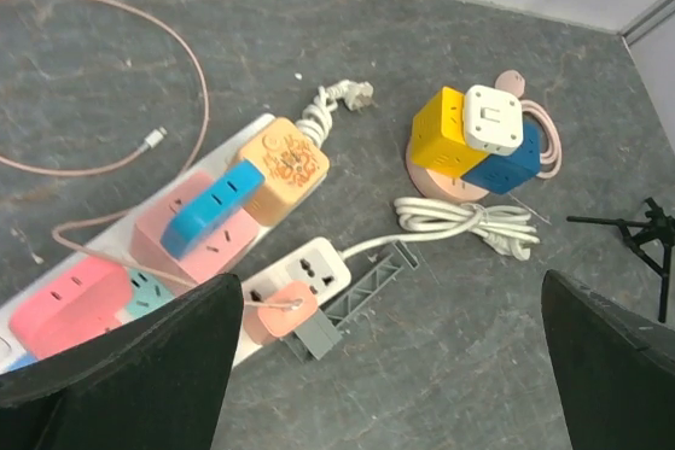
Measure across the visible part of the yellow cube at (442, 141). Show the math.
True size ≈ 8.1 cm
Endpoints: (427, 103), (458, 177)
Apparent size = sqrt((458 - 427)^2 + (177 - 103)^2) = 80 px
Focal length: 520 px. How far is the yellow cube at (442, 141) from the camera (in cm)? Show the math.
Distance = focal length * true size / apparent size = 520 * 8.1 / 80 = 52.6 cm
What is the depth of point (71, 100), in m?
0.42
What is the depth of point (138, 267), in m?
0.35
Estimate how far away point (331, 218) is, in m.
0.49
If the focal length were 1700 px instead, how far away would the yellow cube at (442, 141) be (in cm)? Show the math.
Distance = focal length * true size / apparent size = 1700 * 8.1 / 80 = 172.1 cm
